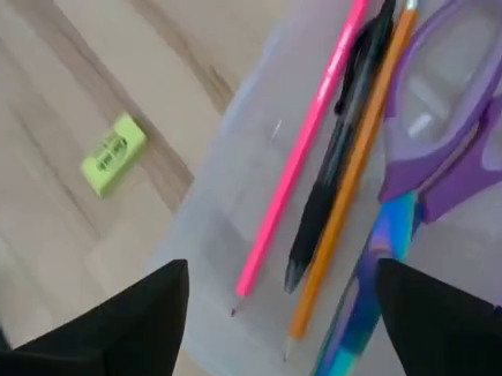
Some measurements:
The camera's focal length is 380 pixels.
Q: Is 'go right' good advice for getting the gripper to the orange pencil at pixel (377,96), judging by the camera view? Return JSON.
A: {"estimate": "yes"}
Q: If the photo were rotated 180 degrees, which side would the orange pencil at pixel (377,96) end up on, right or left? Return JSON.
A: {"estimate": "left"}
Q: Scanning the photo from the right edge inward, does the pink pen at pixel (316,111) show up earlier than the purple-handled scissors at pixel (442,171)? Return JSON.
A: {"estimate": "no"}
Q: Would you agree or disagree with calling it a mistake to say the purple-handled scissors at pixel (442,171) is right of the gripper from the camera's view? Return JSON.
A: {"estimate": "disagree"}
